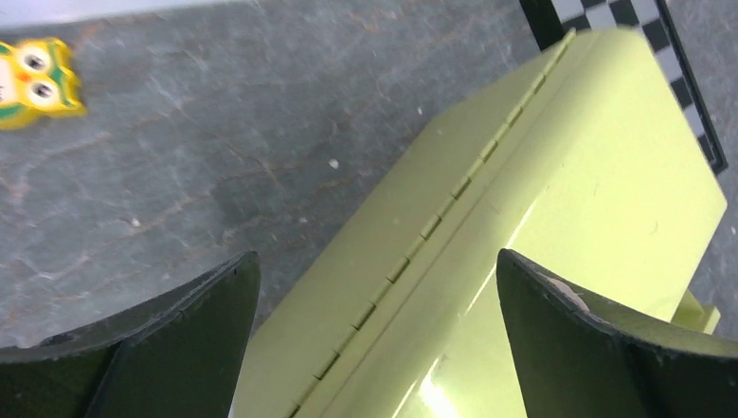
Say which is nearer to the lens: point (349, 414) or point (413, 24). Answer in JSON. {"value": "point (349, 414)"}
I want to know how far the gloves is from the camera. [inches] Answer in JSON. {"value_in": null}
checking depth order, point (645, 397) or point (550, 44) nearer the camera? Answer in JSON. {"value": "point (645, 397)"}
